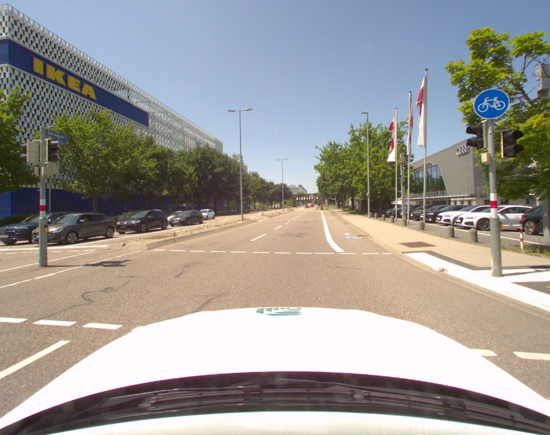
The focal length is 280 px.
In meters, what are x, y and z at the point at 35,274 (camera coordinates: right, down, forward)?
(-5.44, 1.26, 6.46)

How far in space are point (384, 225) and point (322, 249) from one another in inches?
402

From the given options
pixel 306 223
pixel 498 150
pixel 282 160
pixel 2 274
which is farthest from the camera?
pixel 282 160

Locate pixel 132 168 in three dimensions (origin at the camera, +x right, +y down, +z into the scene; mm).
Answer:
(-17703, -5996, 34606)

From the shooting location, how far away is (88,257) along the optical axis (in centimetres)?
847

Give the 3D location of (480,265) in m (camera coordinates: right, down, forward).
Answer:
(4.74, 1.08, 6.54)

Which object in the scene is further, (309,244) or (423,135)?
(423,135)

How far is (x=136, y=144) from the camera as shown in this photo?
40.3 metres

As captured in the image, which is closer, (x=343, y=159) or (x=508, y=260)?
(x=508, y=260)

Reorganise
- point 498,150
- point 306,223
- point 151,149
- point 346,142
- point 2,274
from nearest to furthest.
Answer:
1. point 2,274
2. point 498,150
3. point 306,223
4. point 346,142
5. point 151,149

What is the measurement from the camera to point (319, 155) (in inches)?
1537

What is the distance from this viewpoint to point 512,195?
8.24 meters

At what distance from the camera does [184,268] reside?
273 inches

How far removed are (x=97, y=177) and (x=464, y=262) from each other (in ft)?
118

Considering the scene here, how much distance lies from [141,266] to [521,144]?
9699 mm

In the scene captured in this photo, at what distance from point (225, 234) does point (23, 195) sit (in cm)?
4062

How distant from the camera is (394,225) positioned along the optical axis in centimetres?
1828

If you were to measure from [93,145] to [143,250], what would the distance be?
26.3 m

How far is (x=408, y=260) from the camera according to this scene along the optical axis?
7.64m

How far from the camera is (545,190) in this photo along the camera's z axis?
269 inches

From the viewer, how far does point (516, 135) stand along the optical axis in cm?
639

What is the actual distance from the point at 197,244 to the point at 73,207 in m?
47.4
